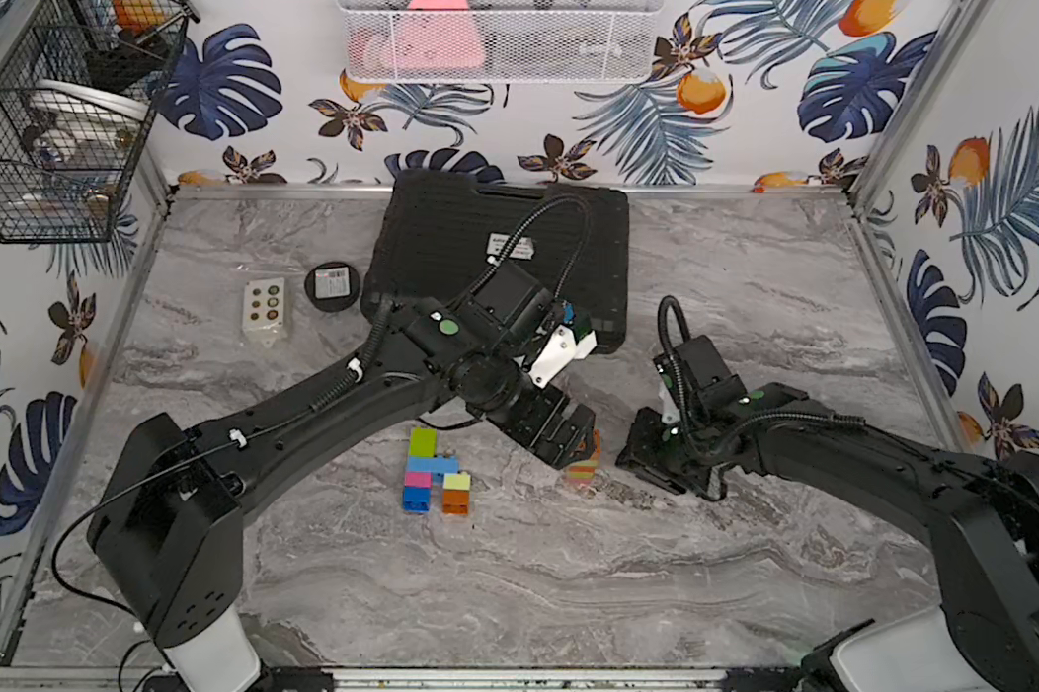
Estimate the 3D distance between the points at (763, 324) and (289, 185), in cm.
81.1
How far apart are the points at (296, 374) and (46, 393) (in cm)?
32.2
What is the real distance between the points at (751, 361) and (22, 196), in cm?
92.1
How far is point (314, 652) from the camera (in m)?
0.804
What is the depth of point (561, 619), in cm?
82.5
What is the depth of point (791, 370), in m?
1.030
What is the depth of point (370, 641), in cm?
81.1
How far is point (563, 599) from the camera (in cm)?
84.0
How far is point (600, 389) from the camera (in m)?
1.007
